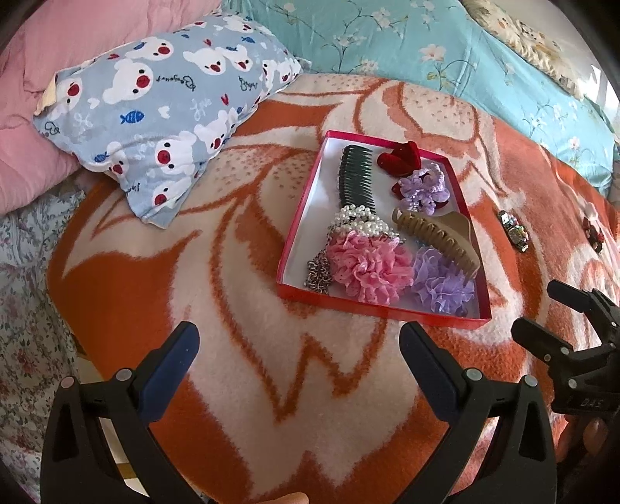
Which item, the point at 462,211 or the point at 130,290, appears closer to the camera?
the point at 130,290

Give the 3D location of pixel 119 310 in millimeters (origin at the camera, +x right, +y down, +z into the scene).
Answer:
(-205, 65, 212)

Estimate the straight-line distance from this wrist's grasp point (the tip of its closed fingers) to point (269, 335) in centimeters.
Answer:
8.1

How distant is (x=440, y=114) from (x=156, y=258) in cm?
62.7

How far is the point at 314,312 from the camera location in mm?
208

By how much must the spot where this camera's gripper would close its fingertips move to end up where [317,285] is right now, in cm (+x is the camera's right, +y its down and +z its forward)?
(1.8, -0.6, 8.8)

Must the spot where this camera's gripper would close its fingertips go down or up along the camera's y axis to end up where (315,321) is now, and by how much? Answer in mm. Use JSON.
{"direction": "down", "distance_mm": 24}

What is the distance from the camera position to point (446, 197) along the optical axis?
0.258 meters

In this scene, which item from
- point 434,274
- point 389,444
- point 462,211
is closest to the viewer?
point 389,444

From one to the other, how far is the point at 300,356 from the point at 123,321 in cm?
19.8

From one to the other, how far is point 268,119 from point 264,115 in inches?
0.87

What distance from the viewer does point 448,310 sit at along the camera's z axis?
0.605ft

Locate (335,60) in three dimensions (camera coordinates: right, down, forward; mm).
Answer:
(95, -493, 457)

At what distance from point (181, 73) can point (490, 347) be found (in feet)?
1.687

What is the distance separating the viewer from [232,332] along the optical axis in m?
0.209

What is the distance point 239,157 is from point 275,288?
0.240 m

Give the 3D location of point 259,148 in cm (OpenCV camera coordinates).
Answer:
(-6.5, -17.4, 36.5)

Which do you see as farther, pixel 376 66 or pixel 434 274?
pixel 376 66

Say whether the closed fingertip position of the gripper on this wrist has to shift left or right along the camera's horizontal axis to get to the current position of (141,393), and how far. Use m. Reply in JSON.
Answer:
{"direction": "left", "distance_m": 0.050}

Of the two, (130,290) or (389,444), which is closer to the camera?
(389,444)

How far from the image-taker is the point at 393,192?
299mm

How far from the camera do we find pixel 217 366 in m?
0.196

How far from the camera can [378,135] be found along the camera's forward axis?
39.2cm

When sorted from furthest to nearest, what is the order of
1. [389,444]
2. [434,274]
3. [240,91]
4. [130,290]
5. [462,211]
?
[240,91] > [462,211] > [130,290] > [434,274] > [389,444]

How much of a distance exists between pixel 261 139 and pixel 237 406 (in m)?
0.394

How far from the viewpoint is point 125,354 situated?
0.188 meters

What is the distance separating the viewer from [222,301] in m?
0.223
